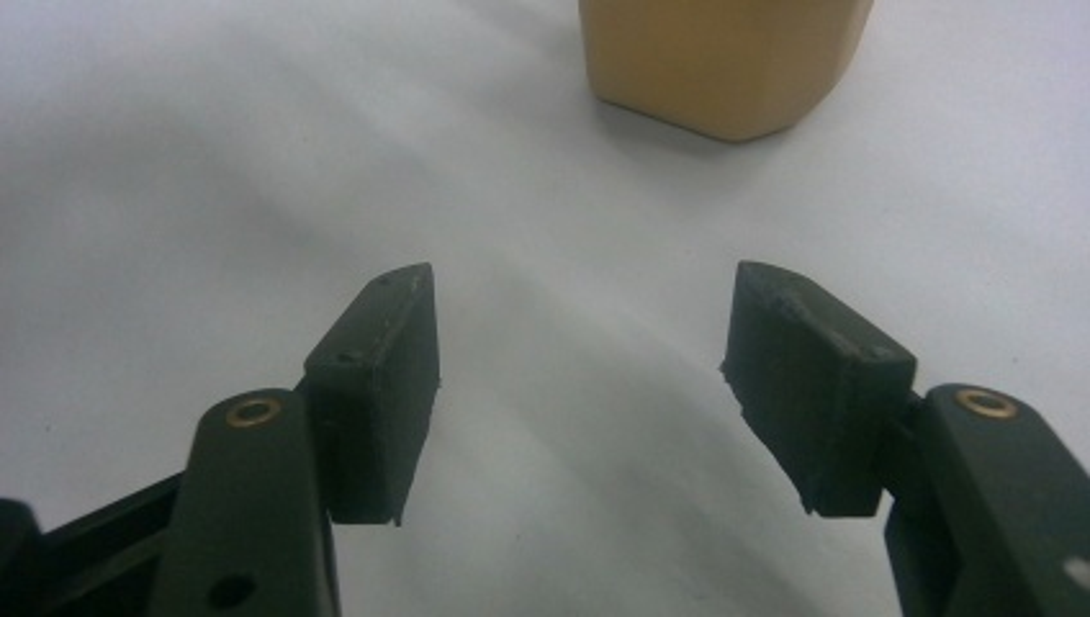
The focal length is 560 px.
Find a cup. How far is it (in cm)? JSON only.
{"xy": [728, 65], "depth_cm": 12.4}
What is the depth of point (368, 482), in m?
0.073
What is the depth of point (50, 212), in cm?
15.9
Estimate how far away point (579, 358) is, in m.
0.127
